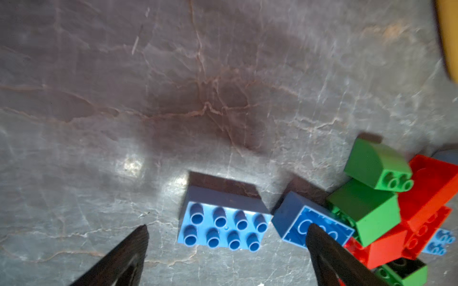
Guess how far the studded blue brick at pixel (x=224, y=222) is from the lens.
=> Roughly 111 mm
Give me the side offset to the studded blue brick at pixel (x=224, y=222), measured from the fingertips.
=> Left 1 mm
